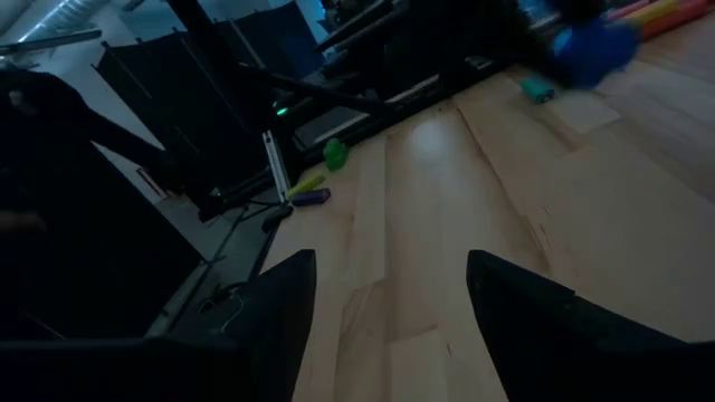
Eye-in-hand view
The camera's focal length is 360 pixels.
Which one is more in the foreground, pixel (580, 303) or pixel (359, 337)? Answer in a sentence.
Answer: The closer one is pixel (580, 303).
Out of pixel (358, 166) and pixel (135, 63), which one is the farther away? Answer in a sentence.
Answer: Pixel (135, 63) is farther.
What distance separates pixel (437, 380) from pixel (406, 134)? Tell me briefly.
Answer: Roughly 45.5 centimetres.
